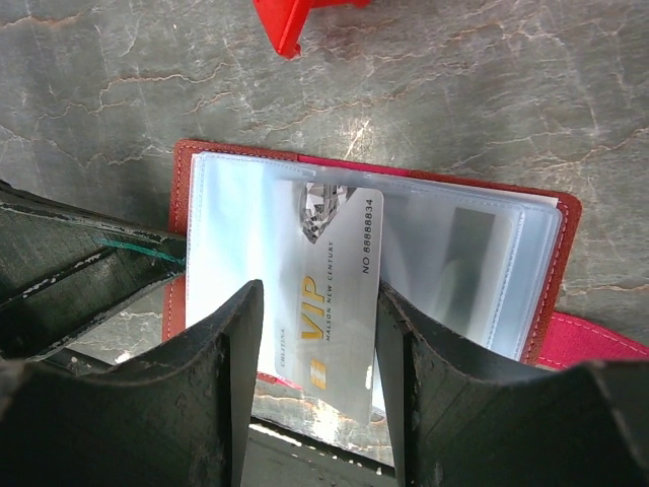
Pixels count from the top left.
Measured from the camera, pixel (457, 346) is 8.7 cm away.
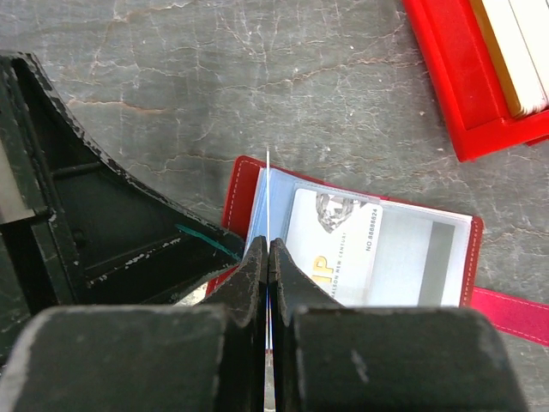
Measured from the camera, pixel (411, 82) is 21.6 cm away.
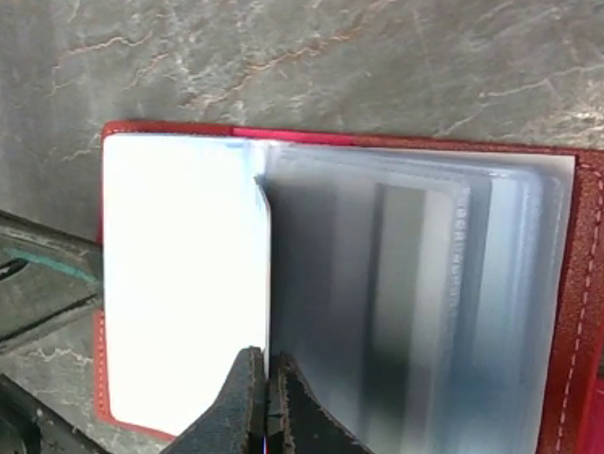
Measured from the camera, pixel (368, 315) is 14.7 cm away.
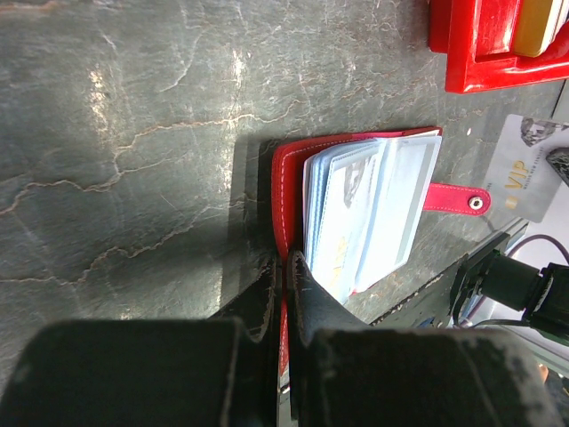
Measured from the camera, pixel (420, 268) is 31.6 cm away.
